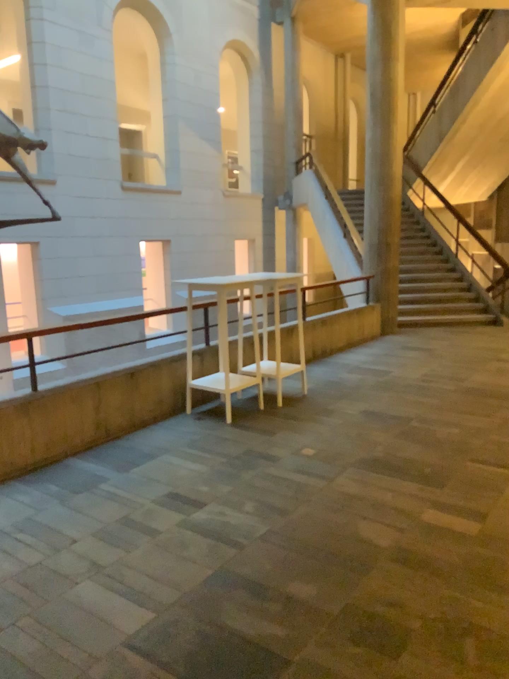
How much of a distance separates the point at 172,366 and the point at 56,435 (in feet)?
3.92

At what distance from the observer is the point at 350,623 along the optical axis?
220 cm

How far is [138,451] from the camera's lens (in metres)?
4.04

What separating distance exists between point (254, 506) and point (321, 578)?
2.43 ft

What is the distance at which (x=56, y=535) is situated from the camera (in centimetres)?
289

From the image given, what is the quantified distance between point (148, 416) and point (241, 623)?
2.61 meters

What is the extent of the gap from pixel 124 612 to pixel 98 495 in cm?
114

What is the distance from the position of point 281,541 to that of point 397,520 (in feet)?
2.17

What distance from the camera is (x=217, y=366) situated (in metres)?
4.78

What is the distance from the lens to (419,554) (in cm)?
265

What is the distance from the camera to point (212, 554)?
269 centimetres

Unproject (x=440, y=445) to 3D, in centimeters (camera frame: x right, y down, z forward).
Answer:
(134, 82, 398)

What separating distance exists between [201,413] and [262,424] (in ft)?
1.97

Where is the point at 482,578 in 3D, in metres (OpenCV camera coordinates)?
(1.02, 1.09, 2.46)

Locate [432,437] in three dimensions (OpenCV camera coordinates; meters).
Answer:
(1.34, 0.79, 4.14)

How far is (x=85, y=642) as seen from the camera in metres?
2.13

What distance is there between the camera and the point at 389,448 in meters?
3.97

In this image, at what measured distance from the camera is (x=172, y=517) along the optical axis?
305cm
